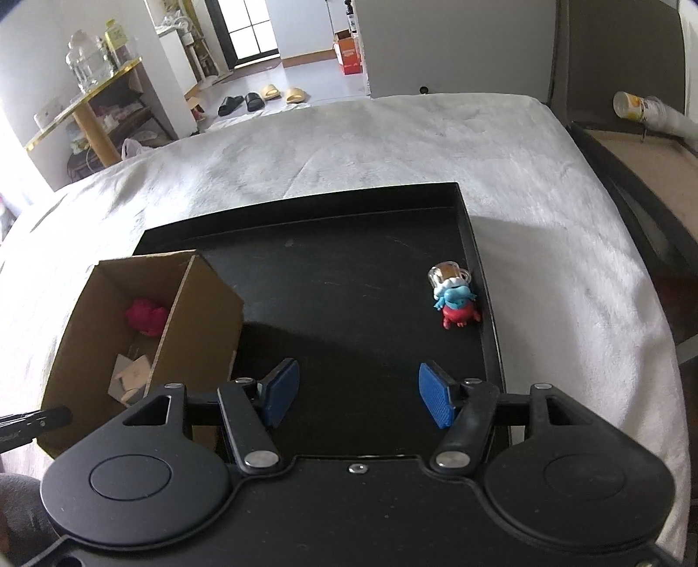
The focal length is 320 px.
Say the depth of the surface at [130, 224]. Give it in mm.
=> 497 mm
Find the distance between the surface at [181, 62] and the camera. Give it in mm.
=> 2087 mm
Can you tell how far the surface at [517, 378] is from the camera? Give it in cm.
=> 23.6 cm
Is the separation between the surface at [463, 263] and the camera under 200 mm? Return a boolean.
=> false
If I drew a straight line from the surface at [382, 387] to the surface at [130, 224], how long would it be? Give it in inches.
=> 21.6 in
